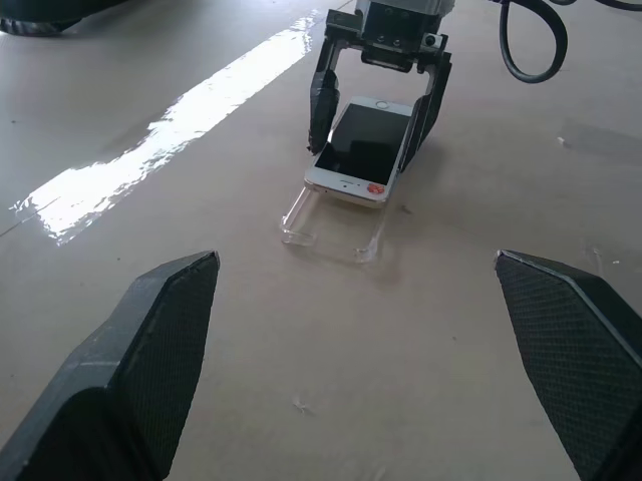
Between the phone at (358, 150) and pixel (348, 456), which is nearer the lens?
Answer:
Pixel (348, 456) sits closer.
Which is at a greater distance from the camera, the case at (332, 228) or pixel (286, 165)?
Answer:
Pixel (286, 165), it's more distant.
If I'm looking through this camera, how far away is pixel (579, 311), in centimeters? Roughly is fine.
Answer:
It's about 7 cm away.
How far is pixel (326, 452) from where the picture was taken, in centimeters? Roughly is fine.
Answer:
The depth is 15 cm.
